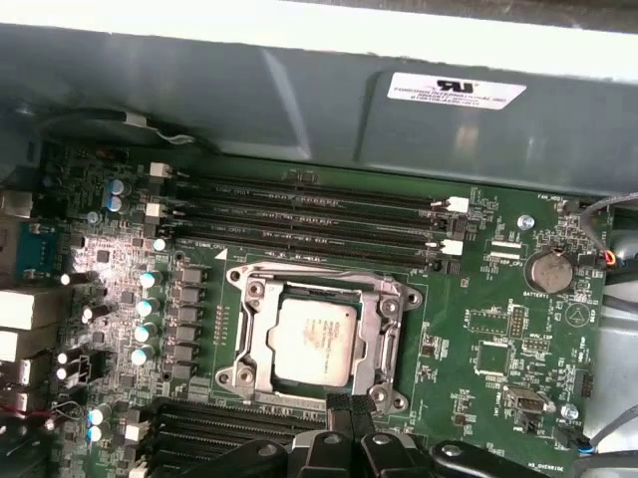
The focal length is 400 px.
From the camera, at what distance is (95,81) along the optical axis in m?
0.128

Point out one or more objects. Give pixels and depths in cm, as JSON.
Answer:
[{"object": "case wall", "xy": [300, 100], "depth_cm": 11.8}, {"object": "cpu cover", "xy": [385, 329], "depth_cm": 20.3}]

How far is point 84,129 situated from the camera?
185 millimetres

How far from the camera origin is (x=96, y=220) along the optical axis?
21.3 centimetres

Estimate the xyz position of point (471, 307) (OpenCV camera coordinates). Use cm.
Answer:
(7.9, 3.3, 20.4)

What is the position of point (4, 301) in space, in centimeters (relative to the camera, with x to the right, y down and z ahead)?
(-15.1, 2.7, 18.7)

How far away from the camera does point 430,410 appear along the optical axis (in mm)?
206

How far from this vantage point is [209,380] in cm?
21.3

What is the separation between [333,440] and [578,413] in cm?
16.4

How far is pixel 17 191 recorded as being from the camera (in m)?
0.192

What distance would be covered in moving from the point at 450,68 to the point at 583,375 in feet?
0.619

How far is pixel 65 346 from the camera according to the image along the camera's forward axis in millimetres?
217

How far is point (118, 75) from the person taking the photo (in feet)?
0.396

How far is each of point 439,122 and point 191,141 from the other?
12.7 cm

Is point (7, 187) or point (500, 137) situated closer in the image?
point (500, 137)

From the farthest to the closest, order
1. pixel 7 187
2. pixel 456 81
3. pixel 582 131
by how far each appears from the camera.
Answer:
pixel 7 187, pixel 582 131, pixel 456 81

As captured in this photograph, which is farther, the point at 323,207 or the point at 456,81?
the point at 323,207

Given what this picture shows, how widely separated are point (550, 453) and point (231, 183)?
21.9cm
